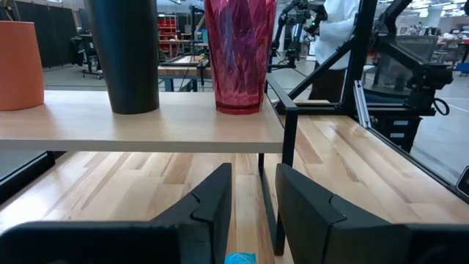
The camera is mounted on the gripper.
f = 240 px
[INFO] measured fingertip distance to the red cup at x=238, y=50: 18.7 cm
[INFO] the black cup at x=129, y=50 forward offset from the jaw tips along the approach axis: 17.6 cm
[INFO] in-plane offset from the tool axis to the black cup at x=129, y=50: left 12.7 cm, up 5.3 cm
